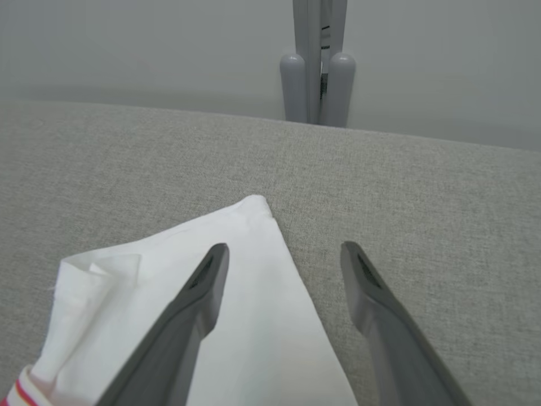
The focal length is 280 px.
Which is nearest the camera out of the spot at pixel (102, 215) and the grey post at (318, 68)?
the spot at pixel (102, 215)
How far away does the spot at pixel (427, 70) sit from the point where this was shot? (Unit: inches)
14.3 in
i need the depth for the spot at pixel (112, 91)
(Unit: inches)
19.4 in
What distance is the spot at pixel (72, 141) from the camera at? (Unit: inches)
8.5 in
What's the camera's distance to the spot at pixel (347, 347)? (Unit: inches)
4.6 in
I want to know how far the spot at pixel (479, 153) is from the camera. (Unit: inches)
6.8 in
